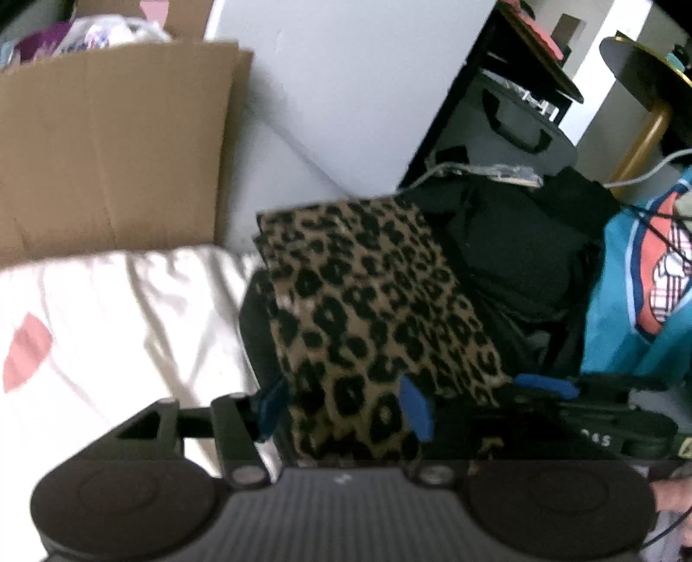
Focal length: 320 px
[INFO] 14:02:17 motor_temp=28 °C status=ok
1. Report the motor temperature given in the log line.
The motor temperature is 28 °C.
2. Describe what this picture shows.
A gripper is positioned over a folded leopard-print cloth item lying on a white sheet, with a cardboard box, dark fabric and other household items around it.
3. I wonder if the white bed sheet located at [108, 324] is further away from the camera than the cardboard box located at [108, 151].
Yes
4. Check if point [565, 302] is closer to camera than the handle located at [513, 139].
Yes
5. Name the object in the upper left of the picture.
It is a brown cardboard box with some items in it.
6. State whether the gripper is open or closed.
Open.
7. I'm wondering how far the handle located at [513, 139] is from the white bed sheet located at [108, 324].
667 millimetres or so.
